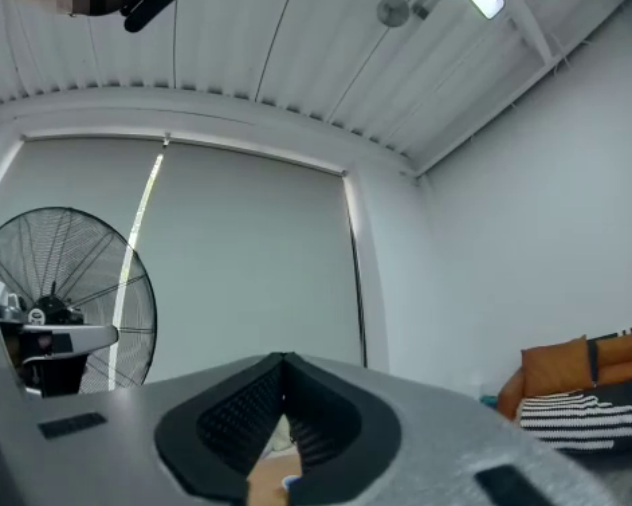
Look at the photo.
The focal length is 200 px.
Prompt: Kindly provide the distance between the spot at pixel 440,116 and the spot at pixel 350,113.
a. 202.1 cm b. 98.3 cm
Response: b.

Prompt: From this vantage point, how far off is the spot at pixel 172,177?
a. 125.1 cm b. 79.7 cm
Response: a.

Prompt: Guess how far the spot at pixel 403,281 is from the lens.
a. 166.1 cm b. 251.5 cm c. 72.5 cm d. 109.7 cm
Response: a.

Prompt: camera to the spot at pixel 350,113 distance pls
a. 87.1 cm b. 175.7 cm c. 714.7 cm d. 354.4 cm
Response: b.

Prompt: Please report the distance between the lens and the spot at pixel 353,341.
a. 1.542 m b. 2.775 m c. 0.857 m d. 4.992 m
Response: a.

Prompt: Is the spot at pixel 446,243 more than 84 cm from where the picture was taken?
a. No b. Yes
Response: b.

